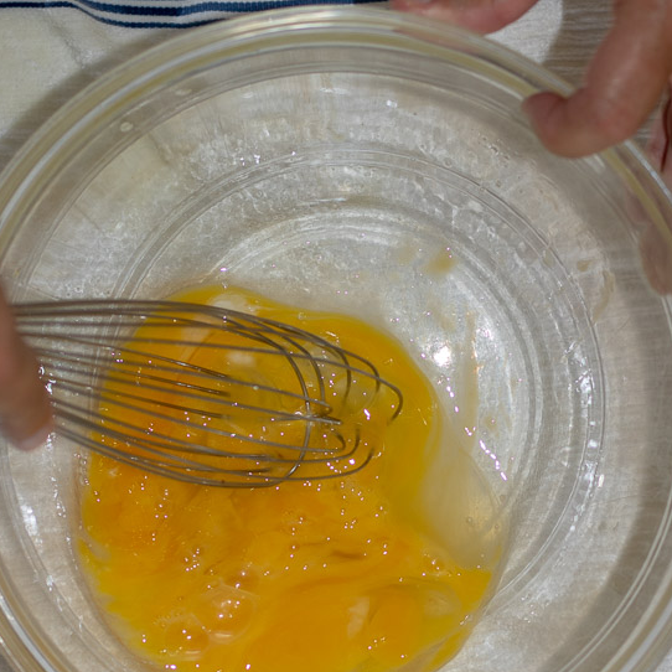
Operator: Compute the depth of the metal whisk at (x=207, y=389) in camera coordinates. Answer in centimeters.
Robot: 40.6 centimeters
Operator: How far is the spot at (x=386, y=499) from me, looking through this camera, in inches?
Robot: 16.7 inches
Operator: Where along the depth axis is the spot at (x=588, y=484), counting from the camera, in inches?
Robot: 16.7 inches
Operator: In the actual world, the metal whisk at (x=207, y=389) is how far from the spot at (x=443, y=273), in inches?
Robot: 3.7 inches
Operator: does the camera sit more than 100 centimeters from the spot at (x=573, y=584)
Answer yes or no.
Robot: no
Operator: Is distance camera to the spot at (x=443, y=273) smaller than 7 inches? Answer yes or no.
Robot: no
